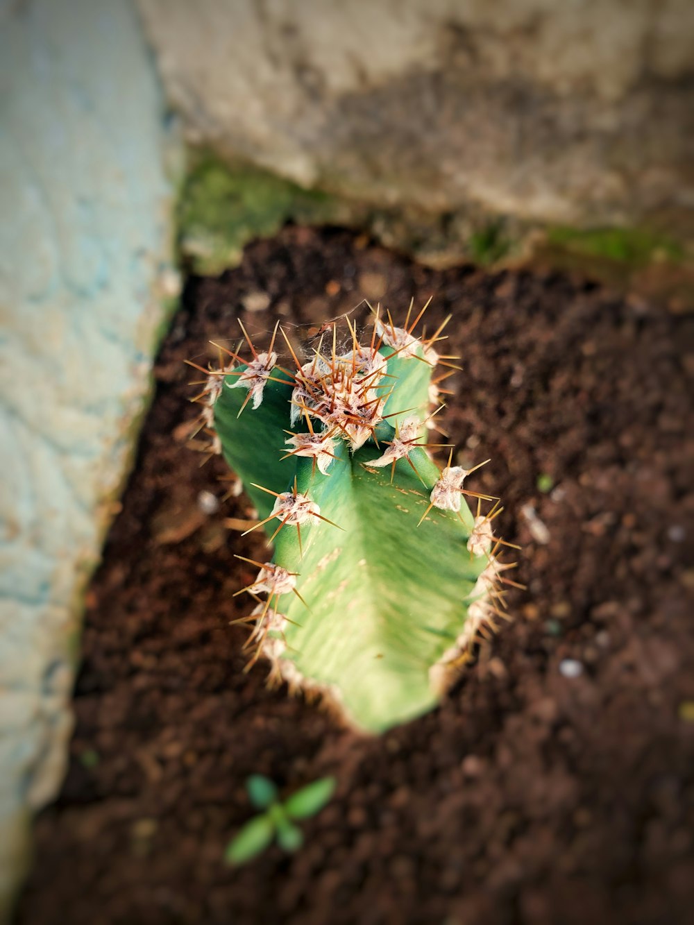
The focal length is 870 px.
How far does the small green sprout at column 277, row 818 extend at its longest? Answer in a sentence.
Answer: Measured along its longest side, the small green sprout at column 277, row 818 is about 3.3 cm.
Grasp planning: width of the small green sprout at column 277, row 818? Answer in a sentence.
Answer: A grasp on the small green sprout at column 277, row 818 requires a jaw opening of about 2.1 cm.
